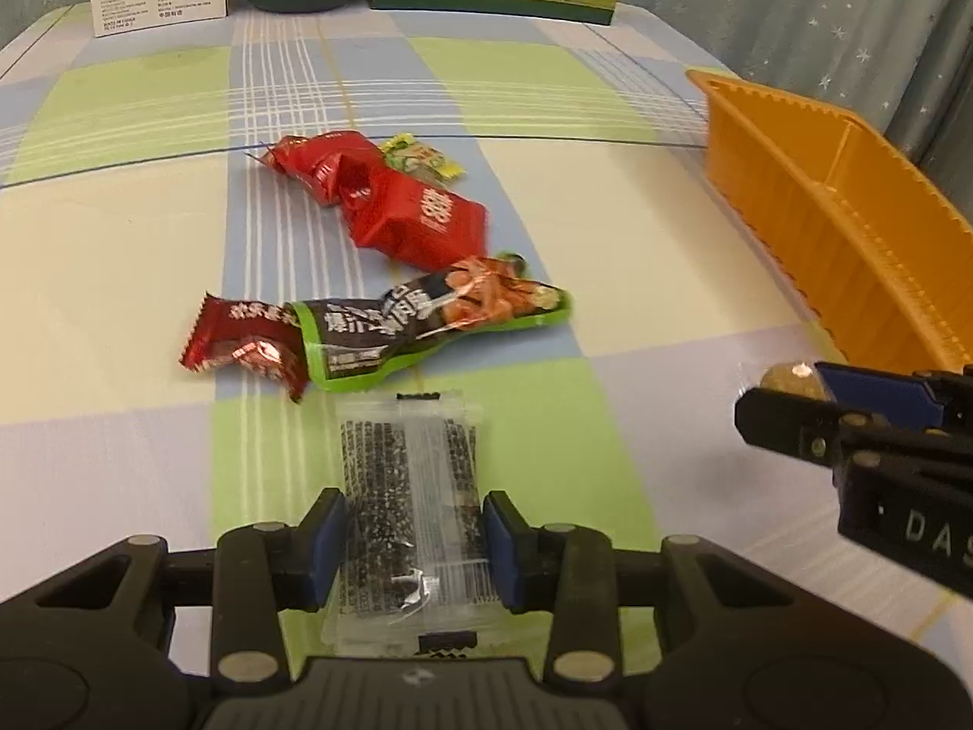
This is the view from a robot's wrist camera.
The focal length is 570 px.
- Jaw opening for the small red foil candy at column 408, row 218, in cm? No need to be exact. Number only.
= 4
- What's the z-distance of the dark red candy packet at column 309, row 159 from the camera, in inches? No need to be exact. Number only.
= 10
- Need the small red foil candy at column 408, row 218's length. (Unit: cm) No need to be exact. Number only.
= 7
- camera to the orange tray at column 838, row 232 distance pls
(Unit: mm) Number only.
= 224
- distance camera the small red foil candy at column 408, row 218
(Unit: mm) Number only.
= 231
